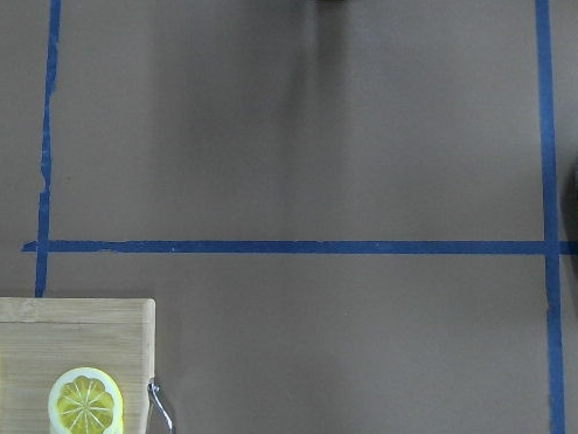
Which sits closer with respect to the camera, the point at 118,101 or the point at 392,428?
the point at 392,428

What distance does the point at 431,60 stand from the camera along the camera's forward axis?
431mm

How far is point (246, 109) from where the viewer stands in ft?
1.441

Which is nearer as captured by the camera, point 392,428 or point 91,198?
point 392,428

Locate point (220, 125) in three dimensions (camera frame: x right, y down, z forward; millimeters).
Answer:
(-56, -75, 440)

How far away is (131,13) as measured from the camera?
0.456 metres

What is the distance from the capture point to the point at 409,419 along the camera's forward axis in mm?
406

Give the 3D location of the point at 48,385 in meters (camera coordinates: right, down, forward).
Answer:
(-0.188, 0.132, 0.413)

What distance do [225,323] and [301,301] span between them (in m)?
0.062

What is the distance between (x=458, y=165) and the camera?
0.421 metres

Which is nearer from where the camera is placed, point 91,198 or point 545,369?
point 545,369

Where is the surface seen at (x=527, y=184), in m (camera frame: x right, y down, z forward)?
(0.178, -0.025, 0.415)

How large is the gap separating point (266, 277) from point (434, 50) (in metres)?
0.222

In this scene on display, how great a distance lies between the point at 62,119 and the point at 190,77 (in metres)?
0.117

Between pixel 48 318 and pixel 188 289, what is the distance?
11.3 centimetres

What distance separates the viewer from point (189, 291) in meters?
0.428

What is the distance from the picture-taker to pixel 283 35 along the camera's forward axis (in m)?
0.443

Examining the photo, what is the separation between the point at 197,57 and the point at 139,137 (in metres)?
0.082

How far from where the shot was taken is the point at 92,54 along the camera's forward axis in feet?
1.494

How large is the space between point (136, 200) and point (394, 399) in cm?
25.5

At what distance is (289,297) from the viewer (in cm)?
42.2
